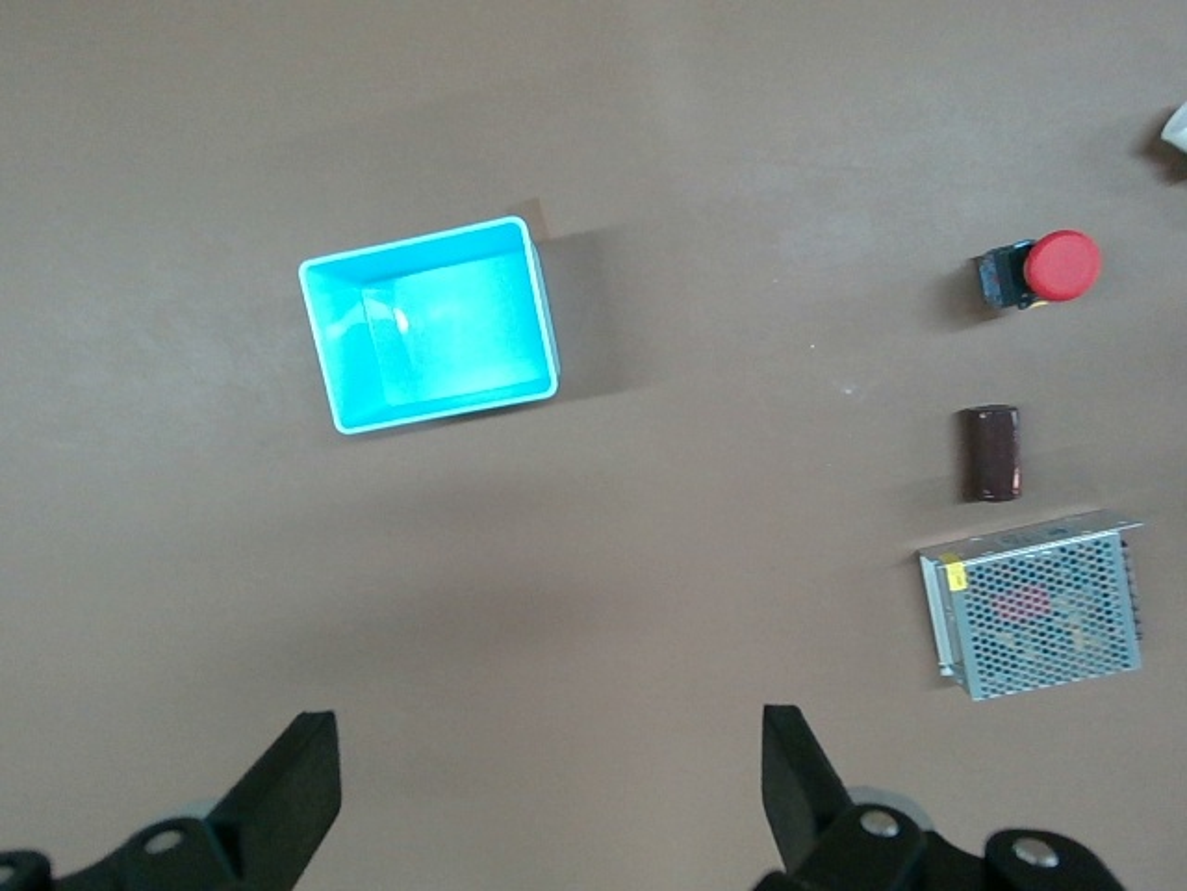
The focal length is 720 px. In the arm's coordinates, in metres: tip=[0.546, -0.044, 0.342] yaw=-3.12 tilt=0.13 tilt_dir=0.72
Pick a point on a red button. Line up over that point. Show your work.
Red button: at (1061, 270)
Spot straight below the gripper: (633, 456)
Error right in the image ~ 0.246 m
Error up in the image ~ 0.117 m
Image right, in the arm's axes = (cos(yaw), sin(yaw)) = (cos(-3.12), sin(-3.12)) = (-1.000, -0.022)
Image up, in the arm's axes = (-sin(yaw), cos(yaw)) = (0.022, -1.000)
Move = error right * image right + error up * image up = 0.246 * (-1.000, -0.022) + 0.117 * (0.022, -1.000) = (-0.243, -0.122) m
Goal = tip + move = (0.546, -0.044) + (-0.243, -0.122) = (0.303, -0.166) m
Distance to move = sqrt((-0.243)**2 + (-0.122)**2) = 0.272 m
Lined up to begin with (within 0.02 m)? 0.272 >= 0.02, so no
